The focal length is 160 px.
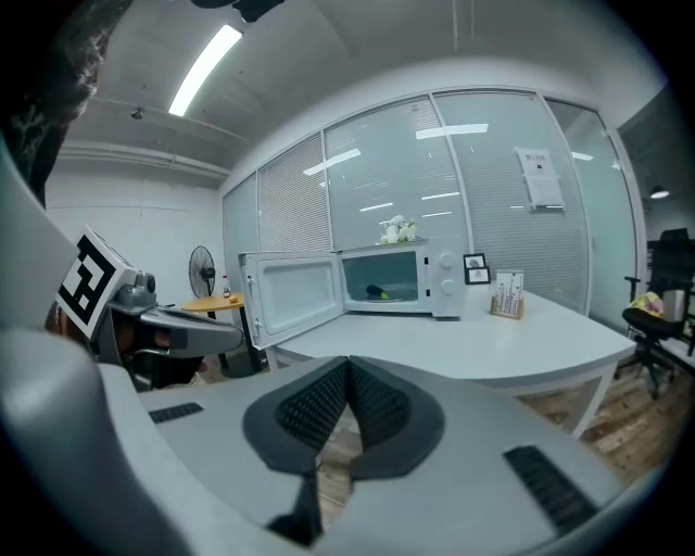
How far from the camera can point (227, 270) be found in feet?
7.87

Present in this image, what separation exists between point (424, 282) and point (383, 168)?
1093mm

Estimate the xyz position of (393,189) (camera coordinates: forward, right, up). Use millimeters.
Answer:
(1144, 345, 663)

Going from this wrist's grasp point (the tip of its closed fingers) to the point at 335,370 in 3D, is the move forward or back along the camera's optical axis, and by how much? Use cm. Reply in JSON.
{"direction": "back", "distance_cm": 1.9}

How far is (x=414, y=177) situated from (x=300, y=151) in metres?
1.27

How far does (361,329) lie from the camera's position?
1.575 feet

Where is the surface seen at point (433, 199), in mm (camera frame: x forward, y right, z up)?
(1028, 608, 548)

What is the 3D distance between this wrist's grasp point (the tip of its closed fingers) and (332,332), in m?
0.38

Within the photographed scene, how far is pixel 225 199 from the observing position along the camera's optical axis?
230.0 cm

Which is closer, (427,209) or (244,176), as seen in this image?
(427,209)

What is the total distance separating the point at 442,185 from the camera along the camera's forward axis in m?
0.98

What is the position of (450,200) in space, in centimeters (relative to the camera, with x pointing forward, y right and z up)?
(97.9, 71.0, 53.1)

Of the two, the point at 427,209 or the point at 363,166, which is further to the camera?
the point at 363,166

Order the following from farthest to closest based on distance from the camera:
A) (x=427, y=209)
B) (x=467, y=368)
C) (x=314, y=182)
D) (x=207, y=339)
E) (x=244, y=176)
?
(x=244, y=176), (x=314, y=182), (x=427, y=209), (x=467, y=368), (x=207, y=339)

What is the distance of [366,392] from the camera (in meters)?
0.08

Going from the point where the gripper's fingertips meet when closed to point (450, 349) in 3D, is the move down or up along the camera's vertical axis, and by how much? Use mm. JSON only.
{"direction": "down", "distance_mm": 103}

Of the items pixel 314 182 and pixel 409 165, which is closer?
pixel 409 165

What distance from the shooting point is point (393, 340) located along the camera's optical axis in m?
0.39

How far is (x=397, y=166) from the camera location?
110.4 centimetres

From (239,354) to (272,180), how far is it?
2123mm

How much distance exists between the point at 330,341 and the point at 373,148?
1479mm

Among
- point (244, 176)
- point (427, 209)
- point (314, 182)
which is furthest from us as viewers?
point (244, 176)

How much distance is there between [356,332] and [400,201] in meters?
1.05

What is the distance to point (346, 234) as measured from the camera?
1360 millimetres

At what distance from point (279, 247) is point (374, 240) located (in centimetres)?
108.0

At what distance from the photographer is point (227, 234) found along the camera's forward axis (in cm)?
230.4

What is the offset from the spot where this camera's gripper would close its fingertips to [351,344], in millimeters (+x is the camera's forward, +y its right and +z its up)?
(285, 14, -118)
